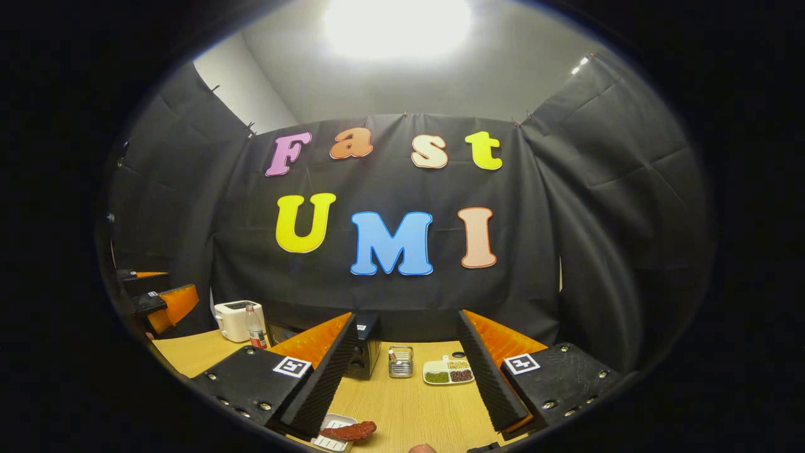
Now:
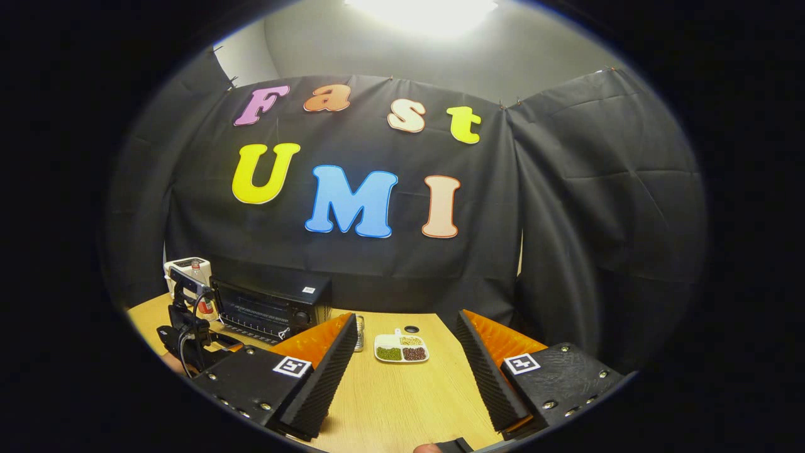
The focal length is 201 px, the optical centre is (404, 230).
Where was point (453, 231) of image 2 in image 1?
[492, 260]
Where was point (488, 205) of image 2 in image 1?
[522, 228]
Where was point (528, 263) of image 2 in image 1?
[568, 278]
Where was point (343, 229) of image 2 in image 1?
[387, 270]
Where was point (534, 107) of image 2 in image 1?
[545, 118]
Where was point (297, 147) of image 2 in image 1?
[332, 197]
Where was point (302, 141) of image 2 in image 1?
[335, 190]
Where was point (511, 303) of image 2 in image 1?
[556, 319]
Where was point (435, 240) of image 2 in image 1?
[476, 270]
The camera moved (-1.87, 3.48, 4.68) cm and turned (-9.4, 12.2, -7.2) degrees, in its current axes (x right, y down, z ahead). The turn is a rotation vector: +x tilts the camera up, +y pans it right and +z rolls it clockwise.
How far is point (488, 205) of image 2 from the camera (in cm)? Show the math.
In image 1: (522, 228)
Lens distortion: too large to triangulate
Depth ≈ 86.5 cm
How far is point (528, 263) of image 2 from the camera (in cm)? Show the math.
In image 1: (568, 278)
Lens distortion: too large to triangulate
Depth ≈ 78.4 cm
